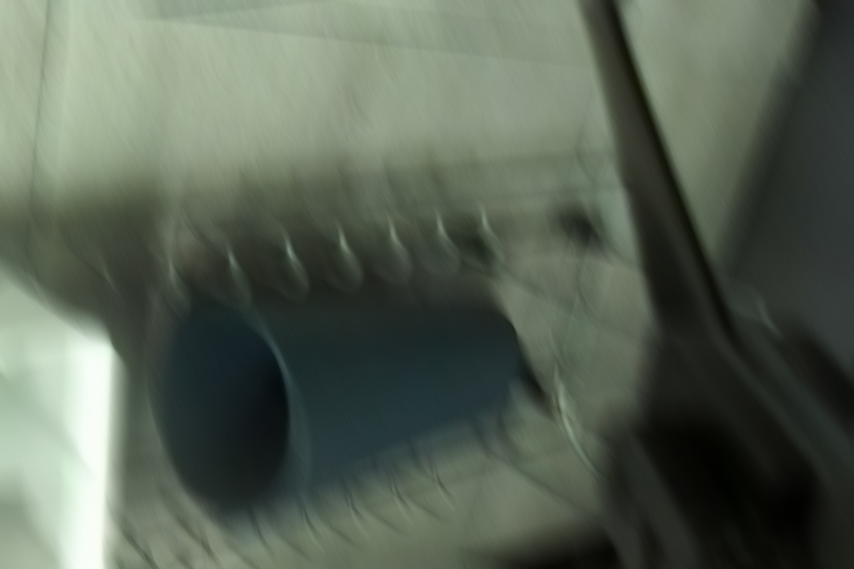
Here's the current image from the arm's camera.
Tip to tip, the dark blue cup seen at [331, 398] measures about 6.2 inches.
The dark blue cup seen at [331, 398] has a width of 3.1 inches.
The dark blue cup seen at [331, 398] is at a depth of 16.7 inches.
